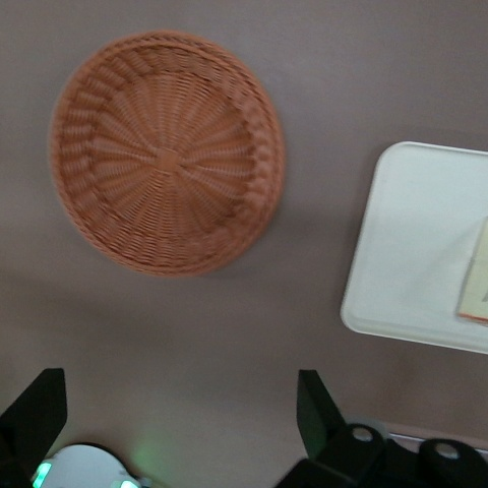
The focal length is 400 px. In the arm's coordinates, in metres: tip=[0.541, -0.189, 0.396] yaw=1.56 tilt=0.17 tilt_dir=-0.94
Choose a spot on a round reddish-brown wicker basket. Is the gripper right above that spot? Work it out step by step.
Round reddish-brown wicker basket: pixel (167, 144)
Going straight down, the gripper lands at: (241, 215)
Gap right in the picture: about -0.098 m
Gap up in the picture: about 0.089 m
Picture right, in the arm's axes = (cos(yaw), sin(yaw)) = (cos(1.56), sin(1.56)) = (0.011, 1.000)
Picture up, in the arm's axes = (-sin(yaw), cos(yaw)) = (-1.000, 0.011)
Move = gap right * picture right + gap up * picture up = -0.098 * (0.011, 1.000) + 0.089 * (-1.000, 0.011) = (-0.090, -0.097) m
New position = tip + move = (0.541, -0.189) + (-0.090, -0.097) = (0.451, -0.286) m
Length of the move = sqrt((-0.090)^2 + (-0.097)^2) = 0.132 m
Lined up (within 0.02 m)? 0.132 >= 0.02, so no
